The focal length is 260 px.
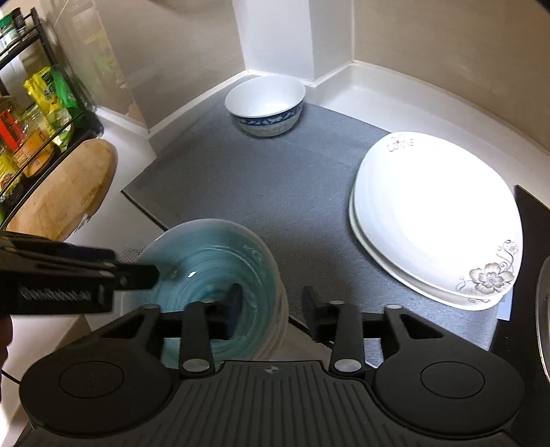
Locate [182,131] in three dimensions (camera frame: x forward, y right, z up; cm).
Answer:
(36.8, -14.7, 15.8)

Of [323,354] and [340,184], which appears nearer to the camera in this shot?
[323,354]

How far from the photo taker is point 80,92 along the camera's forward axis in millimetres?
392

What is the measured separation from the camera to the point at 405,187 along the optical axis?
10.61 inches

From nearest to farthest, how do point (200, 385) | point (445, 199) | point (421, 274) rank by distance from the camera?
point (200, 385) → point (421, 274) → point (445, 199)

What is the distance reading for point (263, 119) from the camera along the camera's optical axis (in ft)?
0.998

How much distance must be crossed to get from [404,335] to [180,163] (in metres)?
0.358

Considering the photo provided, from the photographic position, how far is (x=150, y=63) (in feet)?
0.881

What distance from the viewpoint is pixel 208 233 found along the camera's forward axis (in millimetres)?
166

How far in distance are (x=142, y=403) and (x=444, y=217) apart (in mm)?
305

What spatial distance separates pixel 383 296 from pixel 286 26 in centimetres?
38.3

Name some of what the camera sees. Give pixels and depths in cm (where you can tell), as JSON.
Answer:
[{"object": "wooden cutting board", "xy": [65, 192], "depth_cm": 35.1}, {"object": "grey mat", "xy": [292, 192], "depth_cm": 29.6}, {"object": "blue band", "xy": [266, 121]}, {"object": "teal glazed bowl", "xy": [209, 275], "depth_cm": 17.3}]

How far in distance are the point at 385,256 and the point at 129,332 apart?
0.183m

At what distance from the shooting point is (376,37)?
1.099ft

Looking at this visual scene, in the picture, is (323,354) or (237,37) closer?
(323,354)

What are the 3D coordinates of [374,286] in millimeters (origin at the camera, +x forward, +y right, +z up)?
(221, 94, -54)

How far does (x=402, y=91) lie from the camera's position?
0.375 m

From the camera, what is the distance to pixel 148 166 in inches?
13.77
